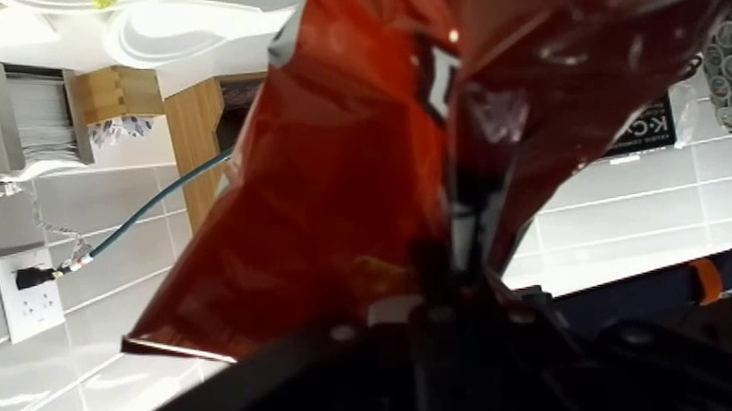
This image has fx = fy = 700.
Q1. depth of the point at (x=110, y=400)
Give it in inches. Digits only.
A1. 42.6

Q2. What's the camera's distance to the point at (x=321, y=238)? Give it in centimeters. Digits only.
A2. 15.1

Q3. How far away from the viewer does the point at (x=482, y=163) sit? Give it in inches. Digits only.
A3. 5.1

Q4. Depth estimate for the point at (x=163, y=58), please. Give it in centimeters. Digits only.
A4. 69.9

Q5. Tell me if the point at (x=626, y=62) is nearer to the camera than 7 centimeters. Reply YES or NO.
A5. NO

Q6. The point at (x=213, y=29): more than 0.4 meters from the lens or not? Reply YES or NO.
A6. YES

